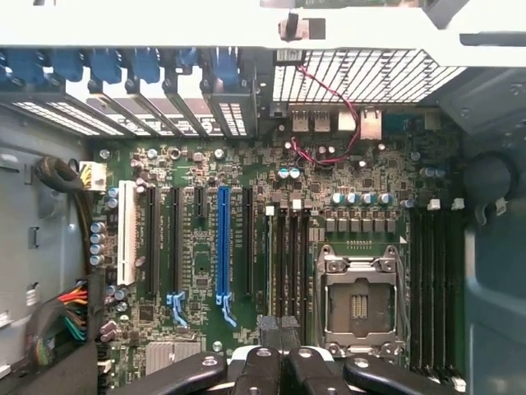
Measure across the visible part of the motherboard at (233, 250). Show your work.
Physical size ≈ 31.3 cm
Endpoints: (91, 258), (455, 239)
Apparent size = √((455 − 91)² + (258 − 239)²) = 364 px
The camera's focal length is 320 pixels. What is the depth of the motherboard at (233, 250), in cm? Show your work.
Distance = focal length × physical size / apparent size = 320 × 31.3 / 364 = 27.5 cm
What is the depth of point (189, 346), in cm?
27.3
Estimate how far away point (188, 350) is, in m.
0.272
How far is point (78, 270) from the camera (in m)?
0.275
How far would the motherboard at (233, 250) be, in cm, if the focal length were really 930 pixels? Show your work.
Distance = focal length × physical size / apparent size = 930 × 31.3 / 364 = 80.0 cm
